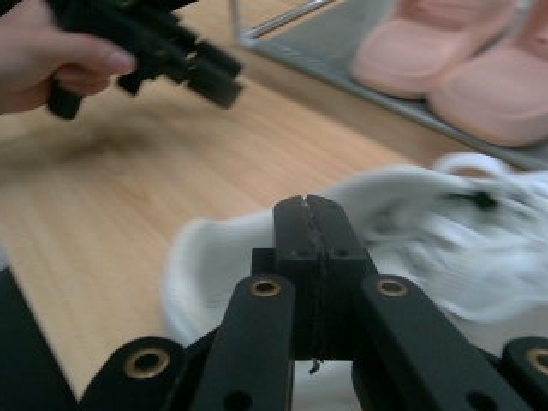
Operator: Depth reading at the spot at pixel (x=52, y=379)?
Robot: The camera is 26.3cm from the spot at pixel (x=52, y=379).
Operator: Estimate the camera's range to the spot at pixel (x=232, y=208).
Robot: 27.0cm from the camera.
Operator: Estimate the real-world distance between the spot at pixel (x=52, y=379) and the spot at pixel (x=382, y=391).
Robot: Just about 28.1cm.
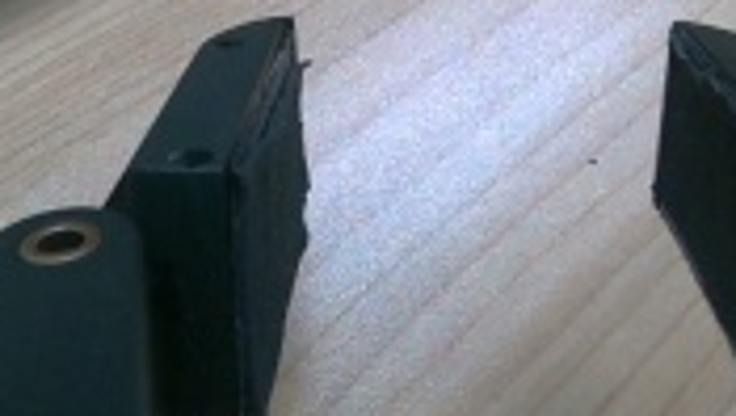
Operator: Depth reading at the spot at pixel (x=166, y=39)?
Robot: The camera is 14.2cm from the spot at pixel (x=166, y=39).
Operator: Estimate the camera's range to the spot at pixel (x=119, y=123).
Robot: 13.7cm from the camera.
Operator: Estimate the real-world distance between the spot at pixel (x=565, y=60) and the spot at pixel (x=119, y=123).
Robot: Just about 7.1cm.
